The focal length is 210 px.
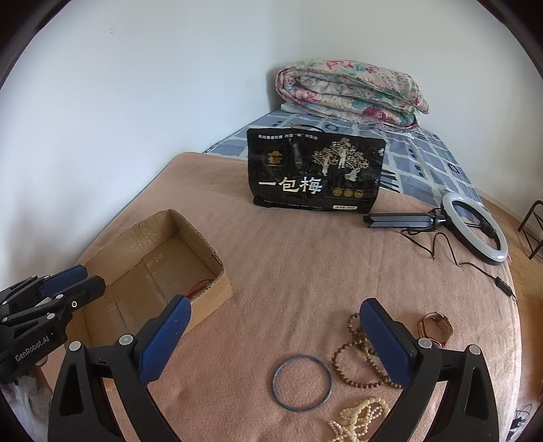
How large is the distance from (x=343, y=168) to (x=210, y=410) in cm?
40.1

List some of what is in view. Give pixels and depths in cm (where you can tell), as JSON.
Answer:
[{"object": "thin blue bangle", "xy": [302, 383]}, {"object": "pink blanket", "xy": [288, 255], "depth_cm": 32.0}]

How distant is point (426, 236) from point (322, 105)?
80.5 cm

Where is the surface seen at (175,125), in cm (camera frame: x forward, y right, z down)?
(48.7, -27.8, -31.2)

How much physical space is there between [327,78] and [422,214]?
78.0cm

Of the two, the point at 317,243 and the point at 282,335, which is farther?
the point at 317,243

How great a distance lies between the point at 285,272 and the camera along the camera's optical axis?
29.8 centimetres

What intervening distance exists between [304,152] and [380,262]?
21.9 centimetres

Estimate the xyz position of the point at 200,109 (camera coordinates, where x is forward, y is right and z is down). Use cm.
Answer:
(54.6, -23.1, -40.0)

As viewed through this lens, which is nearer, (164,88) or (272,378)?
(272,378)

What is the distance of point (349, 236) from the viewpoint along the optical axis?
13.50 inches

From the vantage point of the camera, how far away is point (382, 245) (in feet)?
1.075

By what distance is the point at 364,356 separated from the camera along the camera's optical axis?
0.208 m

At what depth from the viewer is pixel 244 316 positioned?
253 millimetres

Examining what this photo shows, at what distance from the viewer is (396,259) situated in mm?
307

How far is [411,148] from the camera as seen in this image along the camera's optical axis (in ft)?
2.273

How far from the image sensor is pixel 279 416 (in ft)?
0.545

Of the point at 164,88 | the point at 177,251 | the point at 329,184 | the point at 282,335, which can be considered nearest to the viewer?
the point at 282,335
